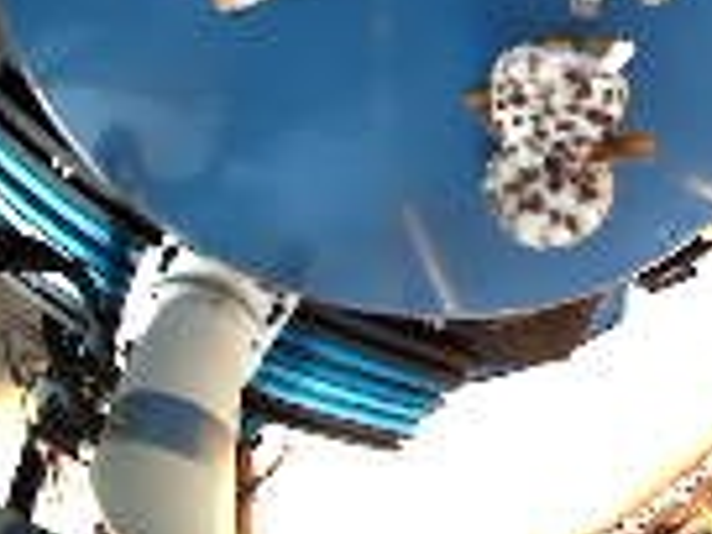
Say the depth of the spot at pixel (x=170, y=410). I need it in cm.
about 27.3 cm

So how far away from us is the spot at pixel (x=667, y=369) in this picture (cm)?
about 202.3 cm

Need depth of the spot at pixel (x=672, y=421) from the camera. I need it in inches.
about 94.4 in

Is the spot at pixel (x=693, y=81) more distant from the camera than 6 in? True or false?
true

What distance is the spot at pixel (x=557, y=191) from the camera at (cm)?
about 22.9 cm

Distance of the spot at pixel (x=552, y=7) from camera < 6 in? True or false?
false

